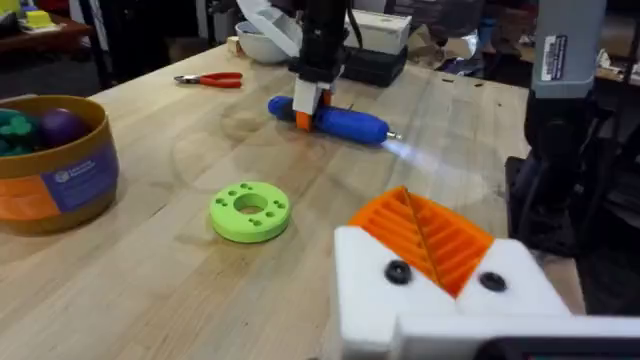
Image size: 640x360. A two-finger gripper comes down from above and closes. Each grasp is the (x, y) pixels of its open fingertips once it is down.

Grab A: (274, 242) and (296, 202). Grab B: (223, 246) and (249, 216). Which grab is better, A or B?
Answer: B

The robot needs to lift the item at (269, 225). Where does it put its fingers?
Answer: [[224, 254], [251, 211]]

